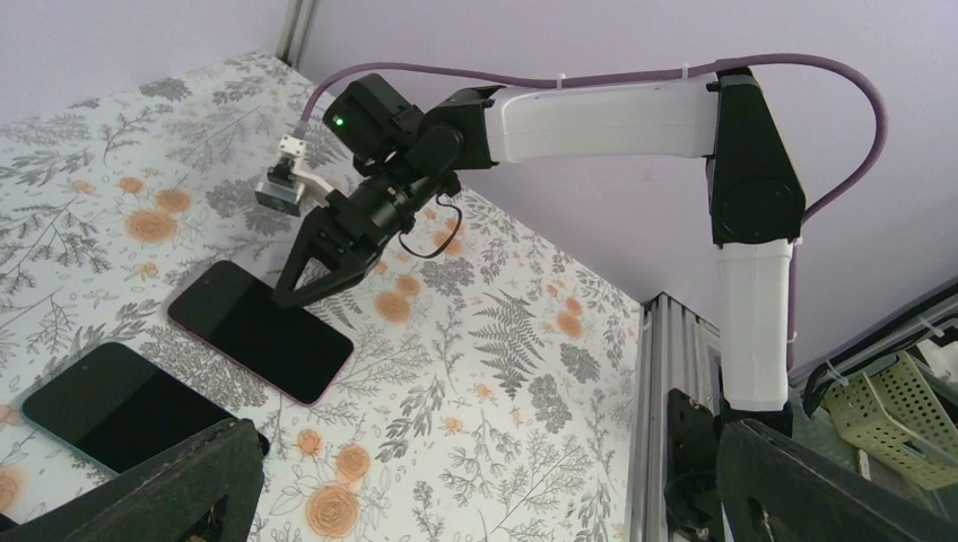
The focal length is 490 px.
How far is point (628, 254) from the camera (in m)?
0.810
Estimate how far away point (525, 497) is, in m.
0.458
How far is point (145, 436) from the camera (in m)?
0.333
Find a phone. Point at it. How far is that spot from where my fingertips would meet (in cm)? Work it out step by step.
Where the fingertips would meet: pixel (490, 446), depth ≈ 9.5 cm
Phone: pixel (273, 339), depth ≈ 42.9 cm
Forward = object depth − fingertip depth = 42.9 − 9.5 = 33.4 cm
Right of the fingertips ≈ -18.4 cm
Down from the fingertips ≈ 2.7 cm
Distance = √(forward² + right² + down²) = √(33.4² + (-18.4)² + 2.7²) = 38.2 cm
